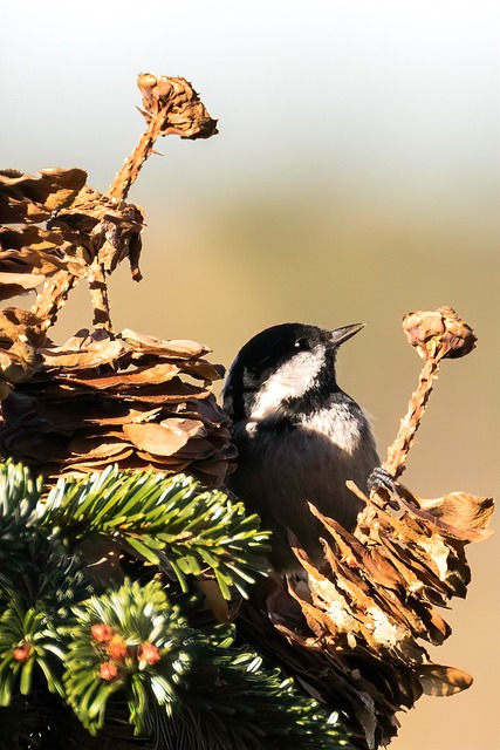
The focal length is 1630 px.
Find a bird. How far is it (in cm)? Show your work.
Pixel: (298, 436)
Edge pixels: (288, 324), (300, 567)
Span in pixels = √((300 − 288)² + (567 − 324)²) = 243 px
Actual span ≈ 4.6 cm
Depth = focal length × actual span ÷ span in pixels = 1630 × 4.6 ÷ 243 = 30.9 cm
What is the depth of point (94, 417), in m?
0.202
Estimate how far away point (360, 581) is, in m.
0.198
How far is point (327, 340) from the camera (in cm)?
34.3
